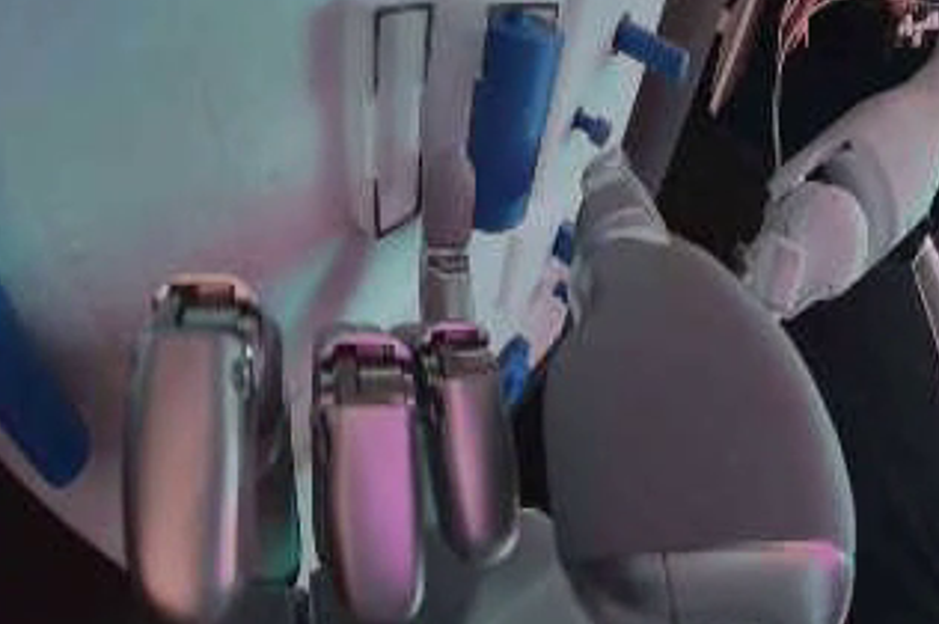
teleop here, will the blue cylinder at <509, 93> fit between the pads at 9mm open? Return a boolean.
False
